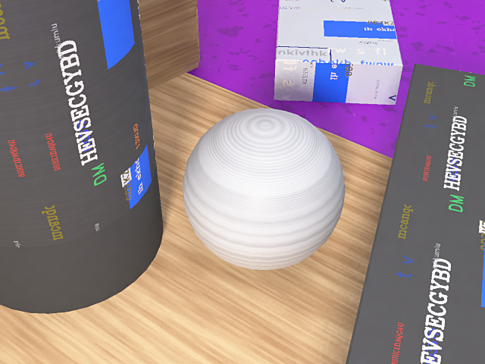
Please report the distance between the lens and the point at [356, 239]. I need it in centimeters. 29.5
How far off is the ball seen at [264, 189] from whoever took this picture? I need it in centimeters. 23.7
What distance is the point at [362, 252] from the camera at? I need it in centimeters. 28.9
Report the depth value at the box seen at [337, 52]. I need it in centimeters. 36.5
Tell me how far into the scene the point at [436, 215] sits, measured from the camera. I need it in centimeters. 23.0
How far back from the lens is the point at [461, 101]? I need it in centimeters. 28.1
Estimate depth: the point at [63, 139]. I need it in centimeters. 21.1
